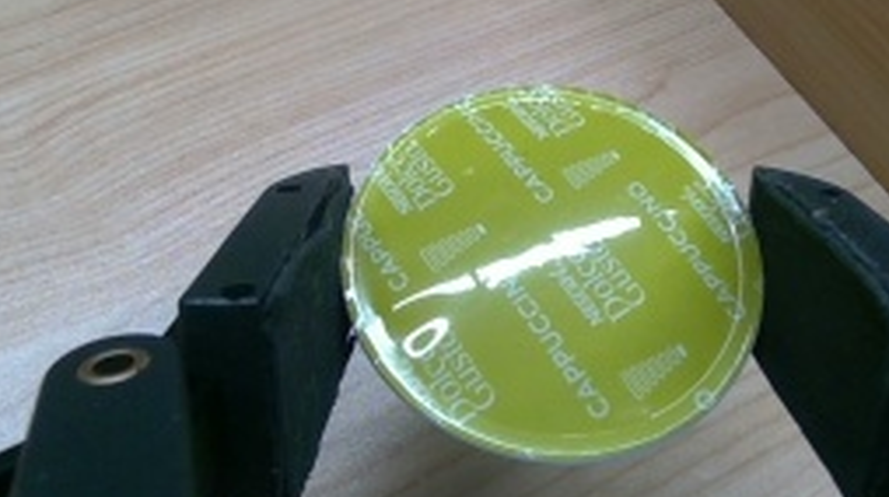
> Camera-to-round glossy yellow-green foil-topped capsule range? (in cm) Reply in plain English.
About 8.1 cm.
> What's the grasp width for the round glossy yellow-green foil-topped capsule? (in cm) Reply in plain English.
I'd say 4.6 cm.
